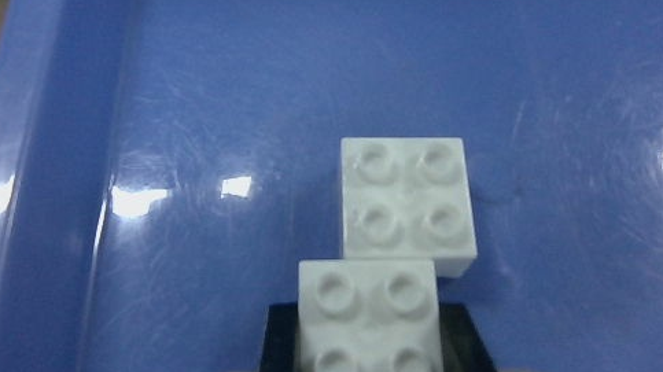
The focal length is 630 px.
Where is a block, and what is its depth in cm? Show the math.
Location: (369, 353)
Endpoints: (300, 336), (439, 334)
Apparent size = √((439 - 300)² + (336 - 334)²) = 139 px
Actual size ≈ 3.0 cm
Distance = focal length × actual size / apparent size = 630 × 3.0 / 139 = 13.6 cm
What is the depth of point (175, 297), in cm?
16.4
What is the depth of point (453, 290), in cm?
16.7
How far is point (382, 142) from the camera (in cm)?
16.4
